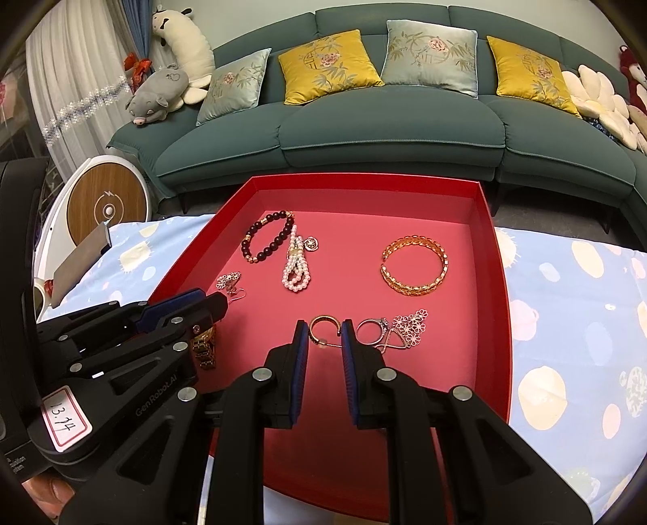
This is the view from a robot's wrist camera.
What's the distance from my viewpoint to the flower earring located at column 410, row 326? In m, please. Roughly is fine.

0.16 m

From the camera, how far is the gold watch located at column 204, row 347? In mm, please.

162 mm

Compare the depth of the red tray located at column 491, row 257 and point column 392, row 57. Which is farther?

Point column 392, row 57

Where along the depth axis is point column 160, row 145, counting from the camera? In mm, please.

938 mm

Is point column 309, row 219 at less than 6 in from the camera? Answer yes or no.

No

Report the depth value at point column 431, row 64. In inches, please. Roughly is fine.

27 in

